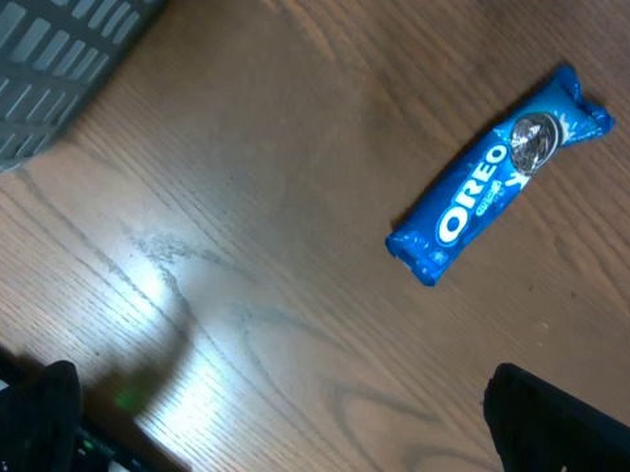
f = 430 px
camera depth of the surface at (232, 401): 389 millimetres
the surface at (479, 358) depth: 398 millimetres
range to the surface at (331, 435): 401 millimetres
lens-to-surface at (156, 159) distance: 349 millimetres
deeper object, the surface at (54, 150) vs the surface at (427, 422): the surface at (427, 422)
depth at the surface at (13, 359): 368 millimetres
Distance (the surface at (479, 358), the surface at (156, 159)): 336 millimetres
